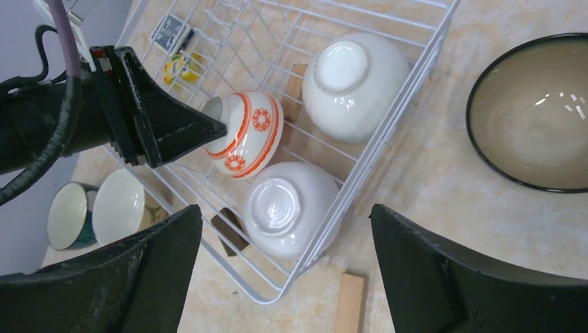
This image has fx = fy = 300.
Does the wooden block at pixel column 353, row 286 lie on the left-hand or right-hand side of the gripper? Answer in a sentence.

With the gripper as reference, the wooden block at pixel column 353, row 286 sits to the right.

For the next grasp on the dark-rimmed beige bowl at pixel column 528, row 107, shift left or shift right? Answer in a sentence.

In the photo, the dark-rimmed beige bowl at pixel column 528, row 107 is found to the right of the gripper.

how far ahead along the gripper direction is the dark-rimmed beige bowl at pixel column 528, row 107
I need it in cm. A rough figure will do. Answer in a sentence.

Measured along the approach axis, the fingertips are short of the dark-rimmed beige bowl at pixel column 528, row 107 by 14 cm.

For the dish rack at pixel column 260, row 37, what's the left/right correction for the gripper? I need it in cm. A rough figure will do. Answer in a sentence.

Lining my fingers up with the dish rack at pixel column 260, row 37 takes a sideways move of 5 cm to the left.

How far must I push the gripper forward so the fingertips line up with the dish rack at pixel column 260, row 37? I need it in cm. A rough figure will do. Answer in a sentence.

The approach depth from the fingertips to the dish rack at pixel column 260, row 37 is about 37 cm.

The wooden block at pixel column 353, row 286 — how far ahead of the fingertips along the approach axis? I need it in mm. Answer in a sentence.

Counting only the direction the gripper points, the wooden block at pixel column 353, row 286 is ahead of the jaw tips by 26 mm.

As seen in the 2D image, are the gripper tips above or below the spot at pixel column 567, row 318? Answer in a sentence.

In the 2D image, the gripper tips are above the spot at pixel column 567, row 318.

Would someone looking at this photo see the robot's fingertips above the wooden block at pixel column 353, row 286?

Yes.

